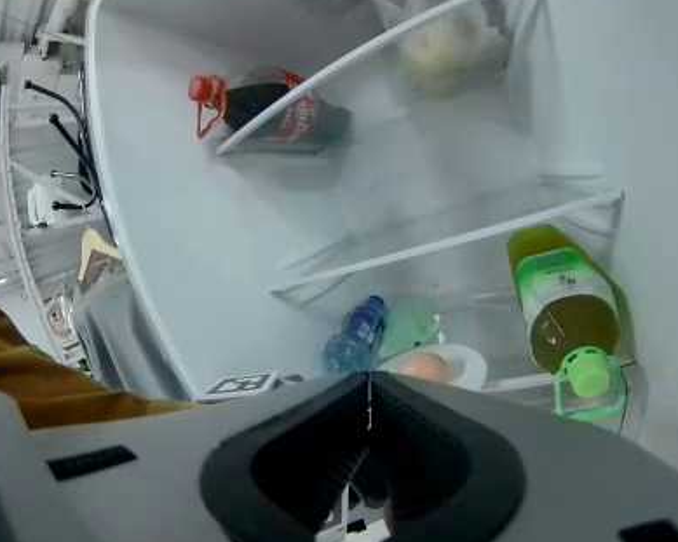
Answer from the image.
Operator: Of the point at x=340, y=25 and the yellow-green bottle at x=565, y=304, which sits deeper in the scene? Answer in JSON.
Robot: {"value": "point at x=340, y=25"}
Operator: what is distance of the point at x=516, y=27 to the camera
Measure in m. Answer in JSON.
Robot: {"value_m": 0.190}
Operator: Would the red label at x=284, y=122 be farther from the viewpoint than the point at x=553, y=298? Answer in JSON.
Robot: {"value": true}
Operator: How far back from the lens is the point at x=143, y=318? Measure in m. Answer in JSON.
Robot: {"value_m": 0.493}
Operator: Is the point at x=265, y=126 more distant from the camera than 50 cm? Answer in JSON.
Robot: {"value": false}
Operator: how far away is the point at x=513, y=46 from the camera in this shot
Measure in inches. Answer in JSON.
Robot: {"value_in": 8.9}
